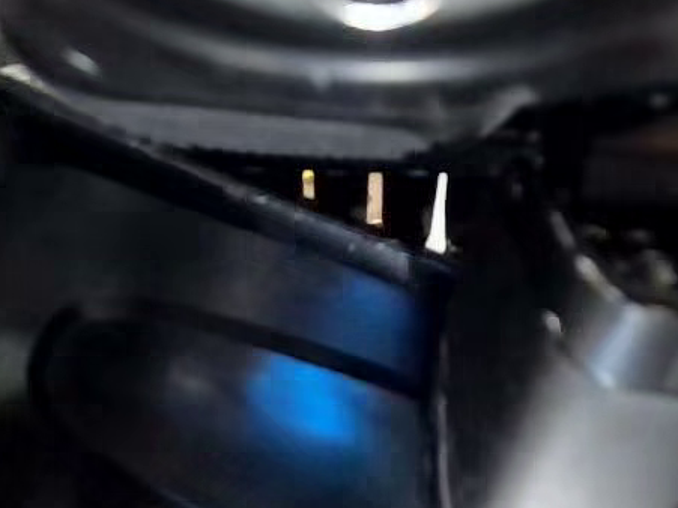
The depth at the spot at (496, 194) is 5.3 cm.
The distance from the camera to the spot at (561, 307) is 4.1 cm.
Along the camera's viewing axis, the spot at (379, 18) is 4.3 cm out.
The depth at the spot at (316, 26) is 4.3 cm.
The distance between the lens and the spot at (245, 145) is 5.9 cm.
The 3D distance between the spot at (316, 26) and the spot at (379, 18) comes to 0.6 cm.
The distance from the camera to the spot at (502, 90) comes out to 4.6 cm.
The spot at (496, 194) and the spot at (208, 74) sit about 3.5 cm from each other.
